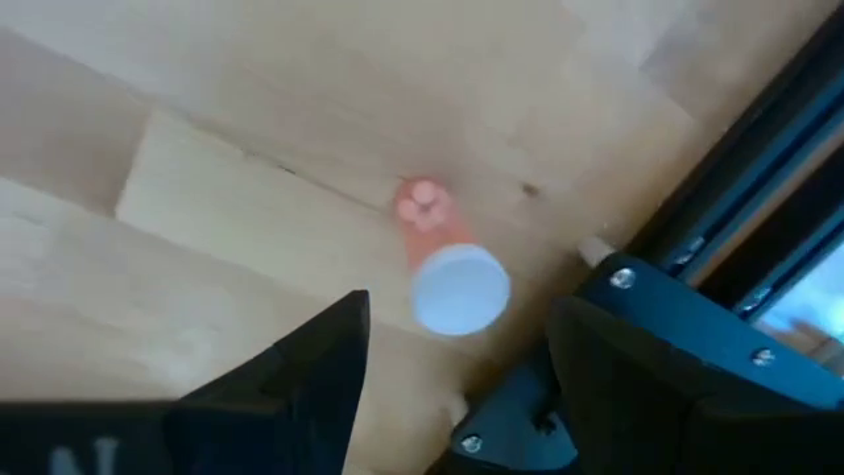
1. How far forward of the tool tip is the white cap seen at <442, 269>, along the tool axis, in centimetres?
0.6
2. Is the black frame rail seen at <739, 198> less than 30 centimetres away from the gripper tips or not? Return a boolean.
true
